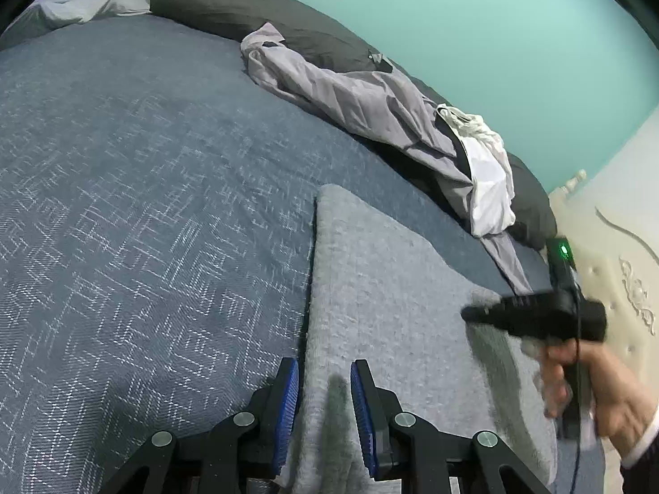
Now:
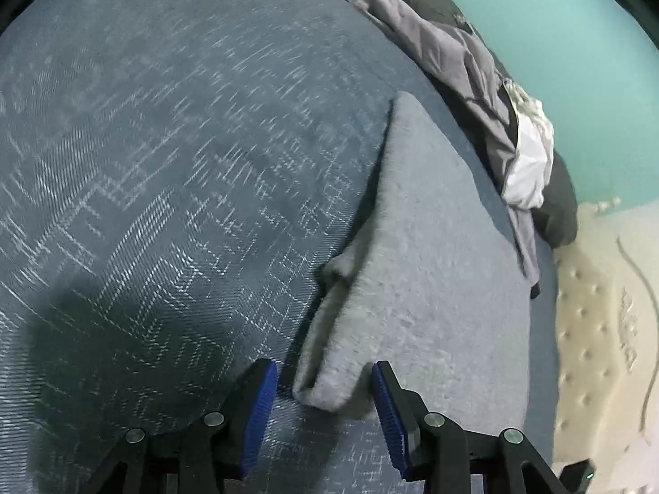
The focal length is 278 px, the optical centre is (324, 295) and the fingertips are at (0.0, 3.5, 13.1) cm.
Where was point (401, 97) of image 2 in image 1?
[325, 196]
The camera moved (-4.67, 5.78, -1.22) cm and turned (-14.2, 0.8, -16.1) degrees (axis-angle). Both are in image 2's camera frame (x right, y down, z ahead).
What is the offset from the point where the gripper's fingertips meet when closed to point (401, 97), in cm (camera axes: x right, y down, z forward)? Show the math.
Match in image 1: (325, 196)
Lens distortion: too large to triangulate
Depth by eye ≈ 20.4 cm
Right of the camera ≈ 7.2 cm
Down from the camera ≈ -18.5 cm
Offset = (right, down, depth) - fingertips = (7.2, -18.5, 20.4) - (0.0, 3.5, 13.1) = (7.2, -22.0, 7.3) cm
Between the fingers? no
